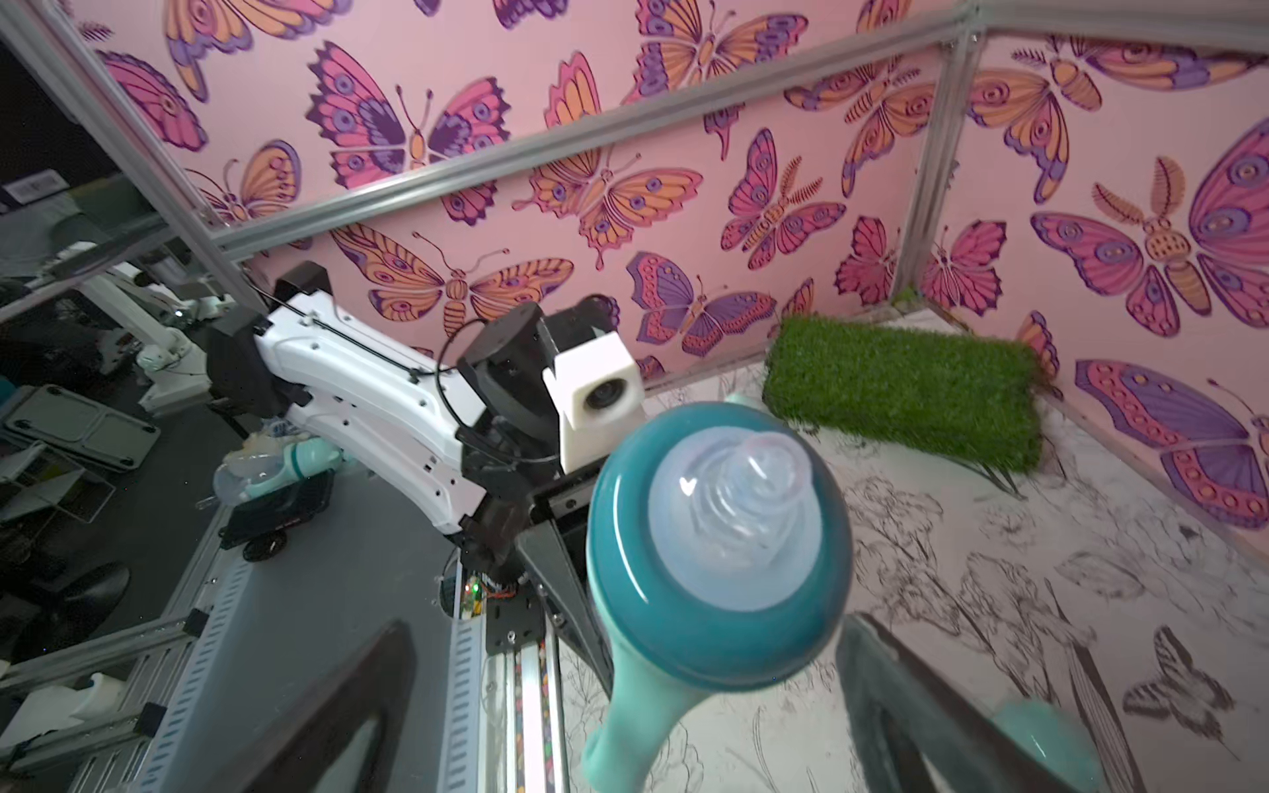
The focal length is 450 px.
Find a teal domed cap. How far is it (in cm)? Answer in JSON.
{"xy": [720, 648], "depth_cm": 9.3}
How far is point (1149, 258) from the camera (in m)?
0.49
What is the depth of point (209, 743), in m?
0.53
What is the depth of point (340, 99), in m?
0.52
